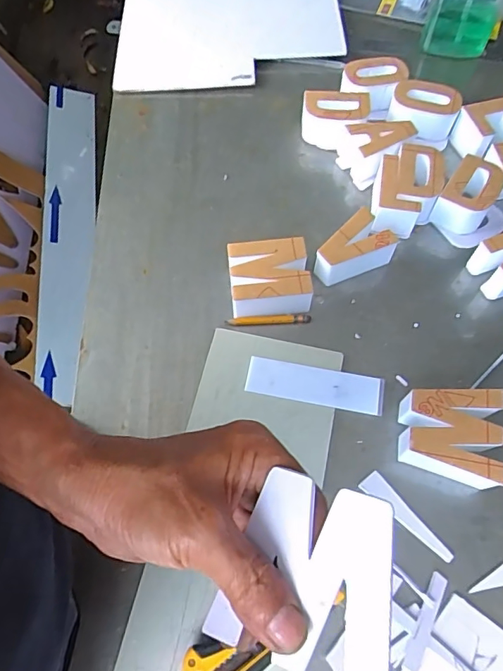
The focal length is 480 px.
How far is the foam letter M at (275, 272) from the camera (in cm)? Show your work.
Edges: (230, 285), (311, 277)
Actual size ≈ 8.9 cm
Size in the image = √((311 − 230)² + (285 − 277)²) = 81 px
Depth = focal length × actual size / size in the image = 480 × 8.9 / 81 = 52.7 cm
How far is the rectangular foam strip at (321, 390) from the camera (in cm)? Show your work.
Edges: (246, 374), (382, 398)
Actual size ≈ 13.9 cm
Size in the image = √((382 − 246)² + (398 − 374)²) = 138 px
Depth = focal length × actual size / size in the image = 480 × 13.9 / 138 = 48.3 cm
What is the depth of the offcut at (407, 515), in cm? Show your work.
Edges: (364, 478), (453, 555)
Actual size ≈ 10.5 cm
Size in the image = √((453 − 364)² + (555 − 478)²) = 118 px
Depth = focal length × actual size / size in the image = 480 × 10.5 / 118 = 42.7 cm
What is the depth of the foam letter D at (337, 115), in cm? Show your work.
Edges: (301, 116), (369, 116)
Actual size ≈ 9.0 cm
Size in the image = 369 − 301 = 68 px
Depth = focal length × actual size / size in the image = 480 × 9.0 / 68 = 63.5 cm
